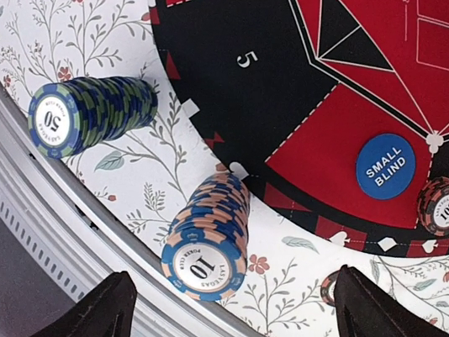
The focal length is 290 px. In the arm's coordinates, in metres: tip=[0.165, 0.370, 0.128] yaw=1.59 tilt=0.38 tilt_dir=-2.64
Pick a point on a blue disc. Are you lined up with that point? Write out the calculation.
Blue disc: at (385, 161)
Where the gripper would land: (243, 255)
Error right in the picture: about 0.092 m
Error up in the picture: about 0.025 m
Picture right, in the arm's axes = (cos(yaw), sin(yaw)) = (cos(1.59), sin(1.59)) = (-0.019, 1.000)
Picture up, in the arm's axes = (-sin(yaw), cos(yaw)) = (-1.000, -0.019)
Move = error right * picture right + error up * picture up = 0.092 * (-0.019, 1.000) + 0.025 * (-1.000, -0.019) = (-0.027, 0.092) m
Target = tip + move = (0.165, 0.370) + (-0.027, 0.092) = (0.138, 0.462) m
Length of the move = sqrt((-0.027)^2 + 0.092^2) = 0.096 m
Lined up (within 0.02 m)? 0.096 >= 0.02, so no
